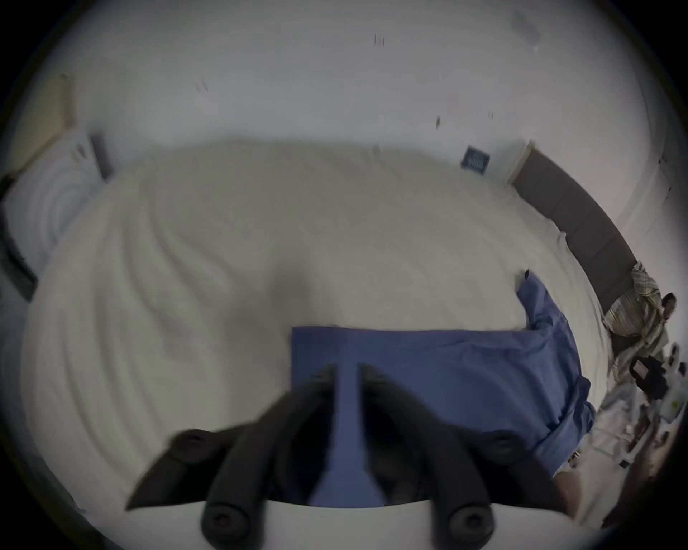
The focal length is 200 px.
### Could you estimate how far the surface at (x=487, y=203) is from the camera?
54 centimetres

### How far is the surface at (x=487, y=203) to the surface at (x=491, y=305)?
44 centimetres

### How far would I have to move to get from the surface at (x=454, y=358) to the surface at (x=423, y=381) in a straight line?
6 centimetres

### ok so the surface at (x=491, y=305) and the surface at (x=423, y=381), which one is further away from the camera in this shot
The surface at (x=491, y=305)

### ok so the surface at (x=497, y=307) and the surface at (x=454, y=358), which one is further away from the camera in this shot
The surface at (x=497, y=307)

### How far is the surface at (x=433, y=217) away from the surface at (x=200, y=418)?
52 centimetres

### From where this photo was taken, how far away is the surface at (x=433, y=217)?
41 centimetres

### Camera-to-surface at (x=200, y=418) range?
14 centimetres

